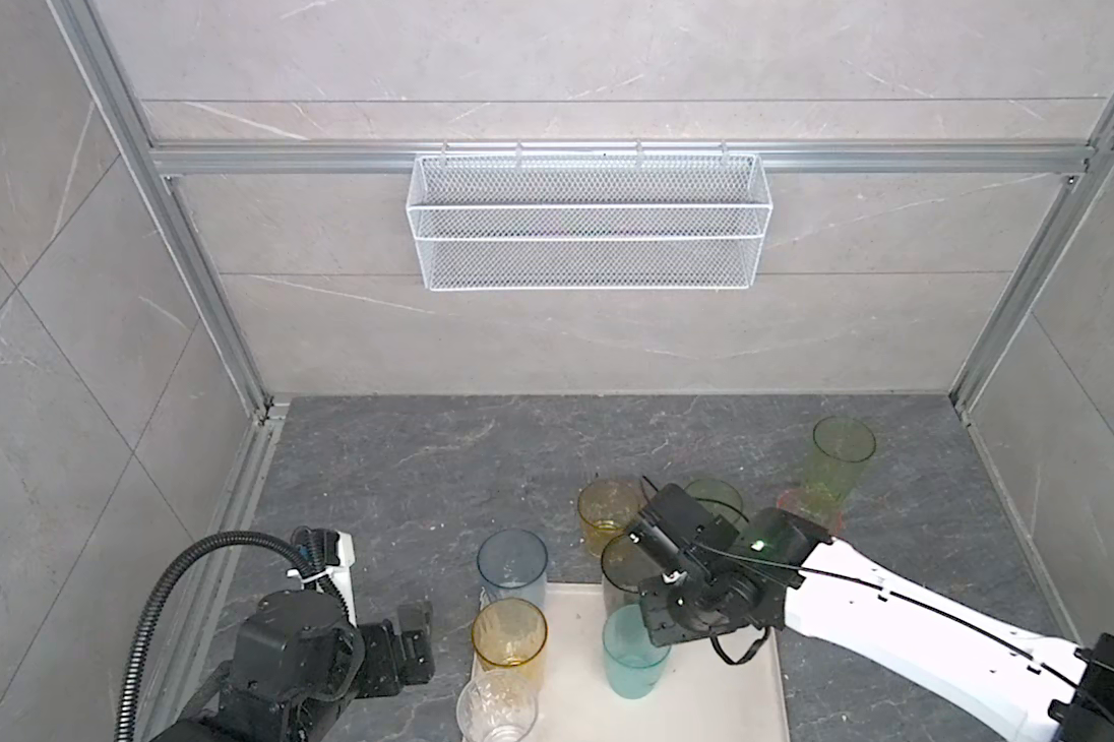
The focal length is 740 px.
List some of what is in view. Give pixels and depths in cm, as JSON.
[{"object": "short clear glass", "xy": [496, 705], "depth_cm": 84.9}, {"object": "tall blue glass", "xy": [513, 554], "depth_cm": 87.4}]
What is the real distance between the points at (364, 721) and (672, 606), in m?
0.429
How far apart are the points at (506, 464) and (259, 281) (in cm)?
45.3
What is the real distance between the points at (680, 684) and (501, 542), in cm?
28.4
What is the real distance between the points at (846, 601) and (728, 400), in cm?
74.3
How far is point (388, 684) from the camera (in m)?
0.613
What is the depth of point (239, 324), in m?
1.163
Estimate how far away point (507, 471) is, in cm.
114.3
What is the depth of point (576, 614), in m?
0.977
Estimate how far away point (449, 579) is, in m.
1.021
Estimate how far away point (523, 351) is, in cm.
120.4
